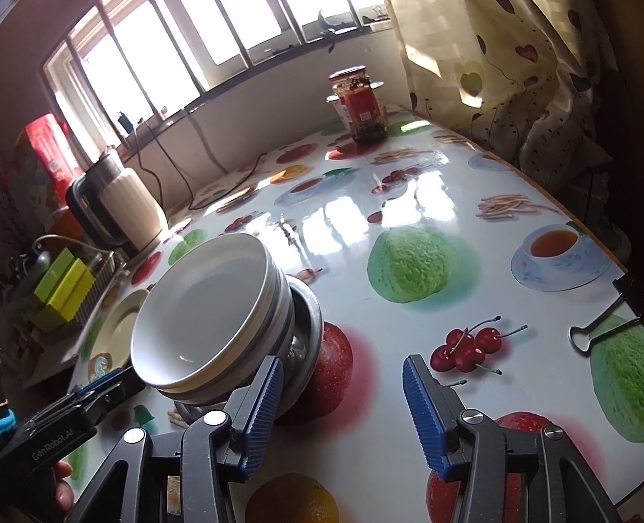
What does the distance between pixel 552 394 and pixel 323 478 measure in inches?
5.61

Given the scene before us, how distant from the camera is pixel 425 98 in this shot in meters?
0.521

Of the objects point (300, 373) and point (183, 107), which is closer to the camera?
point (300, 373)

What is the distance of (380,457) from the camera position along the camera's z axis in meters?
0.129

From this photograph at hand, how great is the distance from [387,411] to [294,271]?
6.59 inches

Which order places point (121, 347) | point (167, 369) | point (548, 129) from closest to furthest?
point (167, 369), point (121, 347), point (548, 129)

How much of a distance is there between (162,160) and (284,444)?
78.4 cm

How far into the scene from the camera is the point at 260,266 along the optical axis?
169mm

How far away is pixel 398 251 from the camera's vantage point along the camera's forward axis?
243 millimetres

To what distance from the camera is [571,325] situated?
0.129 metres

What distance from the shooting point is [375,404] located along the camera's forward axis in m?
0.155

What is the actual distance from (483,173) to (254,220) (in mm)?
310

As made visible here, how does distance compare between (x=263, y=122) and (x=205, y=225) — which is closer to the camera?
(x=205, y=225)

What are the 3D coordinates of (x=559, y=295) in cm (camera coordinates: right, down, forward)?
(16.3, 2.0, 14.6)

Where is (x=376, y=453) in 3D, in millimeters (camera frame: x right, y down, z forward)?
(29, 107, 132)

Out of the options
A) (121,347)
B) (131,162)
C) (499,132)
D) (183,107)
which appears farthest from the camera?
(131,162)

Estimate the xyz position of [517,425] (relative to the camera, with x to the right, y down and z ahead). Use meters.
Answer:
(0.104, 0.085, 0.107)

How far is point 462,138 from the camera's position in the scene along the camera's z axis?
36.6 cm

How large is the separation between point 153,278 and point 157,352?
331 millimetres

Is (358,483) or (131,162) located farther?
(131,162)

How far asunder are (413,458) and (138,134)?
2.913 ft

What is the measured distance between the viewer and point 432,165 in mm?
329

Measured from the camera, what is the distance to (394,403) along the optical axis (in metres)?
0.151
